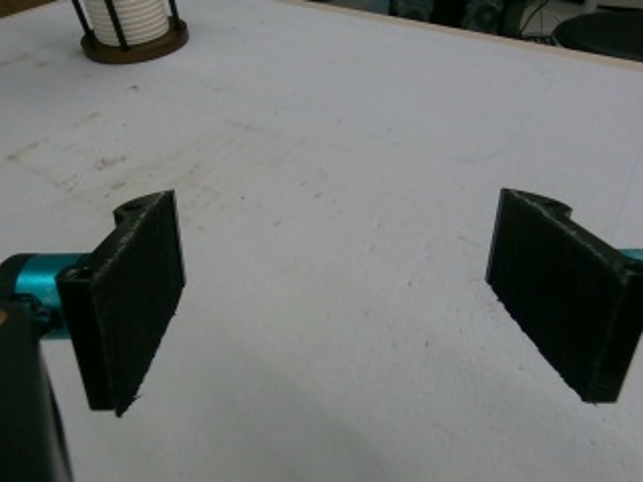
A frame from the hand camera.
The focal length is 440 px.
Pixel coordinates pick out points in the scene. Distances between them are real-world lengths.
The distance separating the spot at pixel x=394, y=314 and the spot at pixel x=161, y=69 is roughly 13.0 in.
For the spot at pixel x=394, y=314 versus the spot at pixel x=376, y=61, the deeper object is the spot at pixel x=376, y=61.
Comparing the spot at pixel x=211, y=372 with the spot at pixel x=39, y=105, the object at greater depth is the spot at pixel x=39, y=105.
The camera sees the spot at pixel x=404, y=430 at a depth of 6.4 in.
Of the spot at pixel x=161, y=69 and the spot at pixel x=300, y=434, the one farther from the camera is the spot at pixel x=161, y=69.
